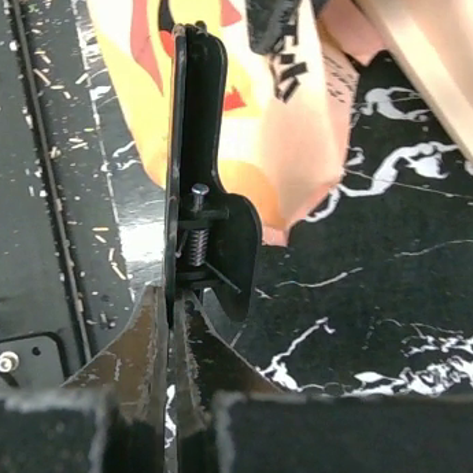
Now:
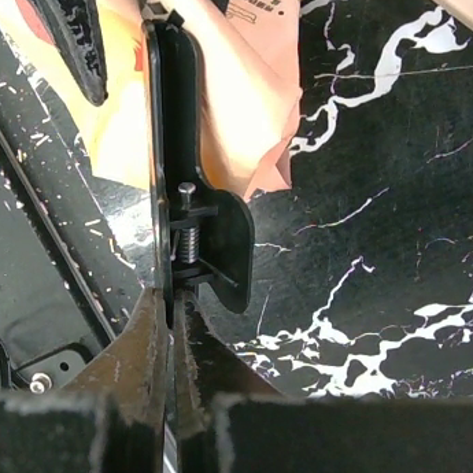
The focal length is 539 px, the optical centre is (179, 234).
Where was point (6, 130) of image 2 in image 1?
[48, 127]
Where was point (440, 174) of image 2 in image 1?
[403, 268]
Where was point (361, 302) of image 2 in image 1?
[315, 356]
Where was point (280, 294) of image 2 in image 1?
[251, 333]
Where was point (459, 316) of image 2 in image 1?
[390, 387]
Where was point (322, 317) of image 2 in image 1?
[281, 362]
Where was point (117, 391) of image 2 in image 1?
on the gripper
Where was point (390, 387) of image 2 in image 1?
hidden
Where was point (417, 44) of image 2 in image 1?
[410, 164]
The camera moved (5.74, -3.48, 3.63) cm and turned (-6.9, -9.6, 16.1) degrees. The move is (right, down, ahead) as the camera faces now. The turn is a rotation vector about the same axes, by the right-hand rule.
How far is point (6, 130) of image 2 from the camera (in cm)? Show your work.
Match in image 1: (48, 127)
Lens distortion: small
With the camera's turn undone = (48, 127) rotated by (6.9, 9.6, -16.1) degrees = (104, 91)
Disparity in x = 104 - 6 = 98 px
Pixels from centre = 104 - 179 = -75 px
Depth = (focal length * move right - pixels from centre * move ahead) / disparity = (539 * 5.74 - (-75) * 3.63) / 98 = (3093.86 - (-272.25)) / 98 = 3366.11 / 98 = 34.3 cm
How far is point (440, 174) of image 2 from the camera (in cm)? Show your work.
Match in image 1: (403, 268)
Lens distortion: small
With the camera's turn undone = (403, 268) rotated by (6.9, 9.6, -16.1) degrees = (510, 121)
Disparity in x = 510 - 440 = 70 px
Pixels from centre = 510 - 179 = 331 px
Depth = (focal length * move right - pixels from centre * move ahead) / disparity = (539 * 5.74 - 331 * 3.63) / 70 = (3093.86 - 1201.53) / 70 = 1892.33 / 70 = 27.0 cm
